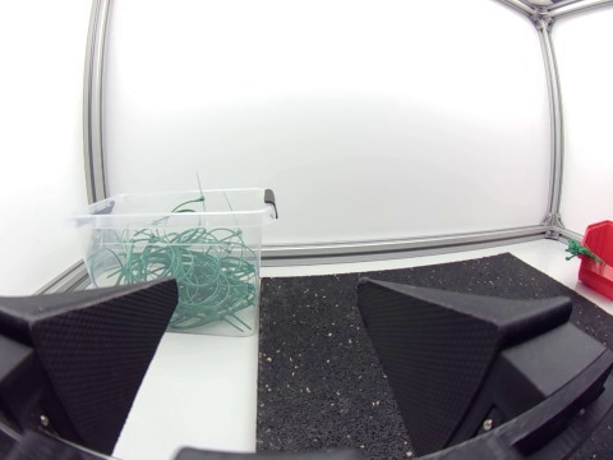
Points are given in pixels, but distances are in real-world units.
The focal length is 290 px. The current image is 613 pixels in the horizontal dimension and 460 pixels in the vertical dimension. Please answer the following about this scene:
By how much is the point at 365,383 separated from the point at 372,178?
46.7cm

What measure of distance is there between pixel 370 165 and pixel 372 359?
440mm

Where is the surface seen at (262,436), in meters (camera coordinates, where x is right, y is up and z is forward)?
(-0.031, -0.181, 0.204)

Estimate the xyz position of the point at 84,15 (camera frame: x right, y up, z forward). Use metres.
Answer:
(-0.475, 0.474, 0.363)

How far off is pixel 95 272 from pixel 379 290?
387 millimetres

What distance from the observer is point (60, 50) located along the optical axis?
1.060ft

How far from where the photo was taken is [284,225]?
0.64 metres

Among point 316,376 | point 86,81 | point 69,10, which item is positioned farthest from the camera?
point 86,81

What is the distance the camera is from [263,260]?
23.86 inches

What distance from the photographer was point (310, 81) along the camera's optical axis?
0.56 m

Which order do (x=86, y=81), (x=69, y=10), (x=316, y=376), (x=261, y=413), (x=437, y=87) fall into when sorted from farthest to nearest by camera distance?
(x=437, y=87) > (x=86, y=81) > (x=69, y=10) > (x=316, y=376) > (x=261, y=413)

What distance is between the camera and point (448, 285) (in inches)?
18.85

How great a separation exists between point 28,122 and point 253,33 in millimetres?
486

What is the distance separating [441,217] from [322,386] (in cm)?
56.7

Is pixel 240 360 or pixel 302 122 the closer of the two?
pixel 240 360

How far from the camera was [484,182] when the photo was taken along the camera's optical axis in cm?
68.8

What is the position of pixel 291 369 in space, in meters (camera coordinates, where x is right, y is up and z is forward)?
(-0.012, -0.155, 0.294)

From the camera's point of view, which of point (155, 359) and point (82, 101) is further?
point (82, 101)

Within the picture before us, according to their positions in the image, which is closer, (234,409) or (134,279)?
(234,409)

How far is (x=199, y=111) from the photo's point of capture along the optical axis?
1.780ft

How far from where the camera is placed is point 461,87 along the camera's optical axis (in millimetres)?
609

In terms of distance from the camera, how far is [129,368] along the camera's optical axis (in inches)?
2.27

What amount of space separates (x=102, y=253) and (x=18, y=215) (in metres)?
0.20
